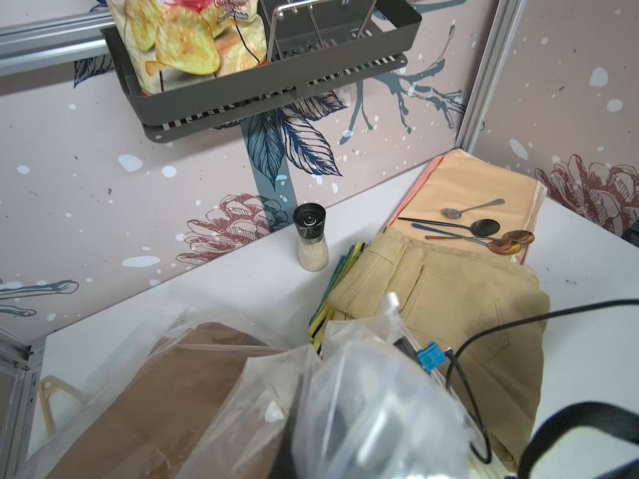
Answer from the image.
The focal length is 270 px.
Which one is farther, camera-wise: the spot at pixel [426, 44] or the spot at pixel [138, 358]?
The spot at pixel [426, 44]
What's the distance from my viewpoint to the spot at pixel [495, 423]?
31.0 cm
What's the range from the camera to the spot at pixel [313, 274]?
57.1 cm
